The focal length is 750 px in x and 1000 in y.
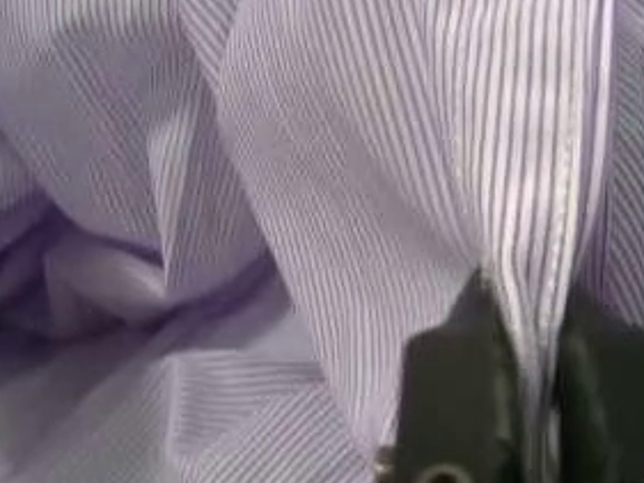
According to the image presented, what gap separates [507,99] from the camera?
0.130 m

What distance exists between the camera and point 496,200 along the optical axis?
0.127 meters

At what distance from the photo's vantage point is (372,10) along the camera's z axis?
15.0 centimetres

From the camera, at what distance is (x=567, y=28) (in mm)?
129

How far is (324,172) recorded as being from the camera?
0.168 metres

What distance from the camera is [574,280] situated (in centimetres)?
12.1

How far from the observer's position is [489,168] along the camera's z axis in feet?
0.423

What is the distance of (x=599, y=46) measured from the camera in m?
0.127
